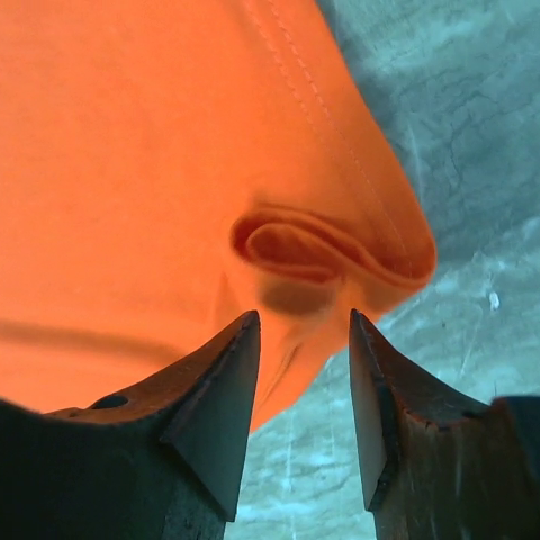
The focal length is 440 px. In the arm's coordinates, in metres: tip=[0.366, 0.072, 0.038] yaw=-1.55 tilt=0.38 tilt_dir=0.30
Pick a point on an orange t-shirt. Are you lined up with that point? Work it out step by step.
Orange t-shirt: pixel (172, 168)
Going straight down, the gripper lands at: (308, 302)
Gap right in the image ≈ -0.048 m
Gap up in the image ≈ 0.045 m
Image right, in the arm's axes = (cos(yaw), sin(yaw)) = (cos(-1.55), sin(-1.55)) = (0.021, -1.000)
Image up, in the arm's axes = (-sin(yaw), cos(yaw)) = (1.000, 0.021)
Move = gap right × image right + gap up × image up = -0.048 × (0.021, -1.000) + 0.045 × (1.000, 0.021) = (0.044, 0.049) m
Goal = tip + move = (0.366, 0.072) + (0.044, 0.049) = (0.410, 0.121) m
Distance to move = √(0.044² + 0.049²) = 0.066 m
Lined up (within 0.02 m)? 0.066 ≥ 0.02, so no
